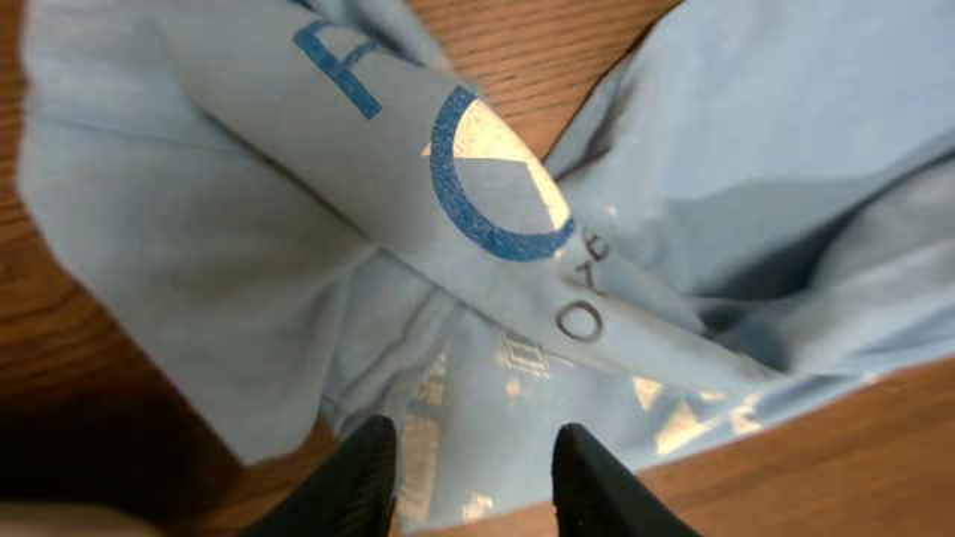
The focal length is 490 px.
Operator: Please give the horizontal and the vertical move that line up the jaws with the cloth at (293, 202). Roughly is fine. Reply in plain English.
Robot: Just 70 mm to the left and 14 mm up.
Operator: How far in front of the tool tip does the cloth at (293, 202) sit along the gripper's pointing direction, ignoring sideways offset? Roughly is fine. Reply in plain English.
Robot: About 106 mm.
